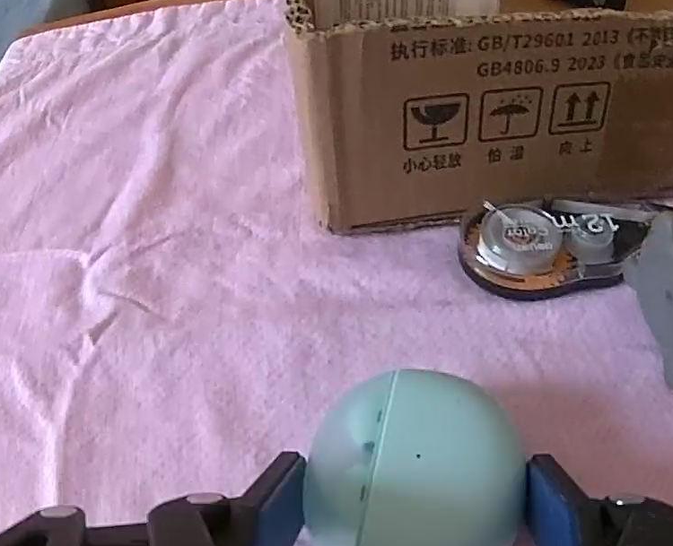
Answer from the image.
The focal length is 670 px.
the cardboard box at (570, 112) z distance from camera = 0.20m
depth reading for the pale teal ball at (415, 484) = 0.12m
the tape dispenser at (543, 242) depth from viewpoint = 0.20m
